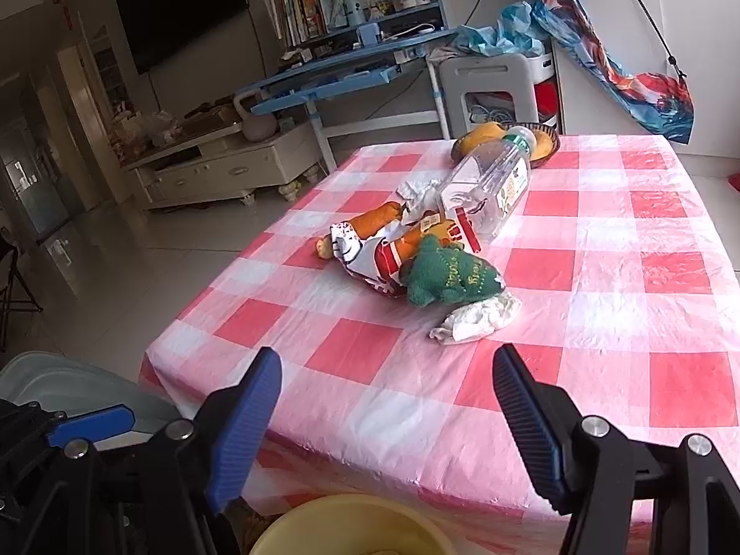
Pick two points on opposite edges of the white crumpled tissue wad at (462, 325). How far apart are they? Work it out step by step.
Real size ≈ 6.5 cm
Endpoints: (429, 338), (521, 305)
Size in the image = √((521 - 429)² + (338 - 305)²) = 98 px
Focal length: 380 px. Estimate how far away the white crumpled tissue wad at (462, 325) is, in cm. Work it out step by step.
Distance = focal length · real size / size in the image = 380 · 6.5 / 98 = 25.2 cm
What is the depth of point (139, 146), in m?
2.139
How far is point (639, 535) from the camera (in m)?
0.120
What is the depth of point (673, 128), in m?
0.926
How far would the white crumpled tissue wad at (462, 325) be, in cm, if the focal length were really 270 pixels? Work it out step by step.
Distance = focal length · real size / size in the image = 270 · 6.5 / 98 = 17.9 cm
